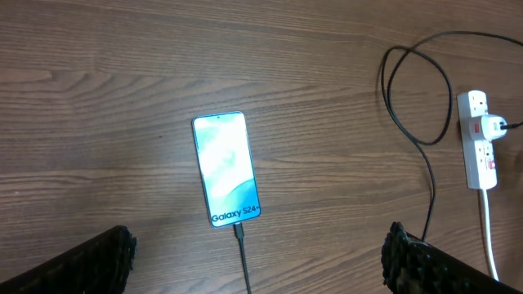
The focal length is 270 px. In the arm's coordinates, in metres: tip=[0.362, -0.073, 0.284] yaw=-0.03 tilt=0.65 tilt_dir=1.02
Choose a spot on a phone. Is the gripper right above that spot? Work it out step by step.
Phone: at (221, 129)
Where the gripper would land: (187, 190)
Error right in the image ≈ 0.042 m
Error up in the image ≈ 0.086 m
Image right, in the arm's axes = (cos(yaw), sin(yaw)) = (cos(-0.03), sin(-0.03)) = (1.000, -0.030)
Image up, in the arm's axes = (-sin(yaw), cos(yaw)) = (0.030, 1.000)
Move = error right · image right + error up · image up = 0.042 · (1.000, -0.030) + 0.086 · (0.030, 1.000) = (0.045, 0.085) m
Goal = tip + move = (0.362, -0.073) + (0.045, 0.085) = (0.407, 0.012) m
Length of the move = √(0.045² + 0.085²) = 0.096 m
Lined up (within 0.02 m)? 0.096 ≥ 0.02, so no
